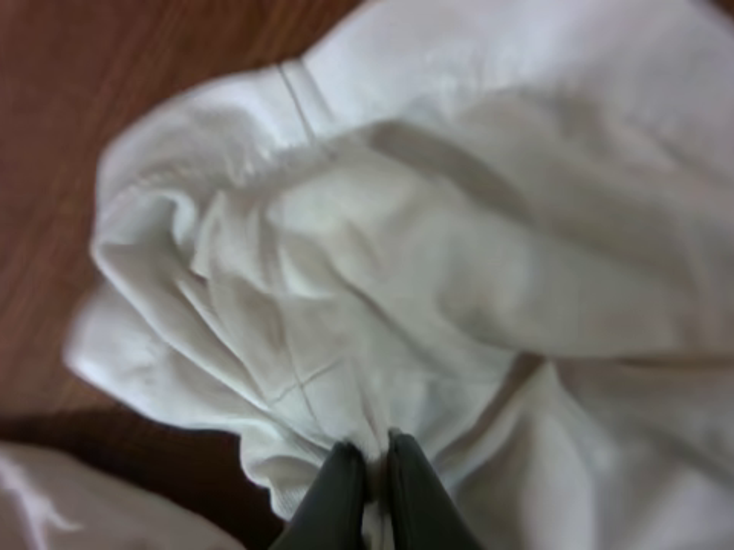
The distance between the lens and the point at column 194, row 370 is 4 in.
The point at column 702, row 45 and the point at column 222, row 248 sit about 4 in from each other.
distance from the point at column 51, row 368 to the point at column 86, row 474 is roughly 1 in
Depth-wise, of the point at column 545, row 474 and the point at column 86, row 474, the nearer is the point at column 545, row 474.
Measured from the camera, the point at column 51, row 368 is 5 in away.
